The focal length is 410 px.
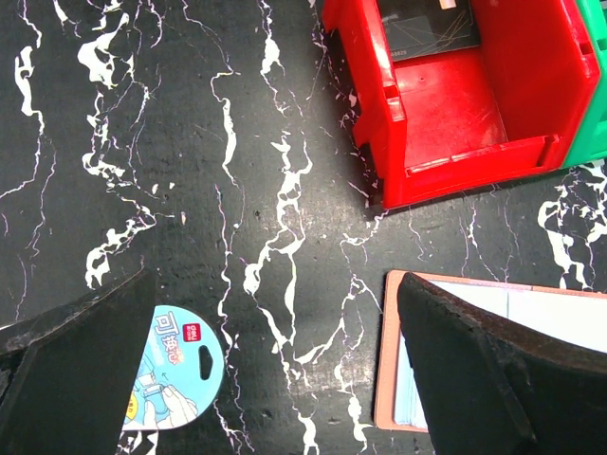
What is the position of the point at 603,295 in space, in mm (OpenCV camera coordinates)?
(206, 47, 290)

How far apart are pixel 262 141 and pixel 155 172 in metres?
0.078

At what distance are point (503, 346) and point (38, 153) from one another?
0.307 metres

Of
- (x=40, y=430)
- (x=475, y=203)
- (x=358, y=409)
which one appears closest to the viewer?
(x=40, y=430)

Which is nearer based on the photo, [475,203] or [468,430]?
[468,430]

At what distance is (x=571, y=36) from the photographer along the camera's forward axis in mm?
232

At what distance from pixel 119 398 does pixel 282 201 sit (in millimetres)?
189

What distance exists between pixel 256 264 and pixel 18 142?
18.9 centimetres

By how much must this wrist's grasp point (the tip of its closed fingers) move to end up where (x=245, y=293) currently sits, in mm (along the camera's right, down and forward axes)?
(-29, 26, 129)

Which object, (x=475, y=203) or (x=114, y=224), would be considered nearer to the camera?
(x=114, y=224)

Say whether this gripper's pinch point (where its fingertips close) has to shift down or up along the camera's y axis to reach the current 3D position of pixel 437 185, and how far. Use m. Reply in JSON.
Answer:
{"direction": "up", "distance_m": 0.045}

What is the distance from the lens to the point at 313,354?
27.6cm

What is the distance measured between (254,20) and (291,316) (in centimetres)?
21.6

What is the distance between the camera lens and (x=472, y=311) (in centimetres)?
10.5

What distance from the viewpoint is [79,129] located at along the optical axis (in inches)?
11.06

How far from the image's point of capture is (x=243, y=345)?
0.896 feet

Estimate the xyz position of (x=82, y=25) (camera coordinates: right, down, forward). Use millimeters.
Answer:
(-162, -148, 290)

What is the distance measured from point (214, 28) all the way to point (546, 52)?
219 mm

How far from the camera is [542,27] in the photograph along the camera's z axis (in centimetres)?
24.8

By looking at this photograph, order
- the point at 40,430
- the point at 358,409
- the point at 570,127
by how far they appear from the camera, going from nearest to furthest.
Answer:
the point at 40,430
the point at 570,127
the point at 358,409

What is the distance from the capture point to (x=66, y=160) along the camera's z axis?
0.278 m

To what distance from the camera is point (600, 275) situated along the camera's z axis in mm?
300

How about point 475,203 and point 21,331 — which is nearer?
point 21,331

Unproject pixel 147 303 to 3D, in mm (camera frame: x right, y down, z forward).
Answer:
(-54, 27, 139)

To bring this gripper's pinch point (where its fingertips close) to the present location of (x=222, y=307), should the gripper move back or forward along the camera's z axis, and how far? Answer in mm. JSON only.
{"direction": "forward", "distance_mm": 126}

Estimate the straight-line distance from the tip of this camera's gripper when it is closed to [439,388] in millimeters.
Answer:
65

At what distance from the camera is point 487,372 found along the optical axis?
3.43 inches
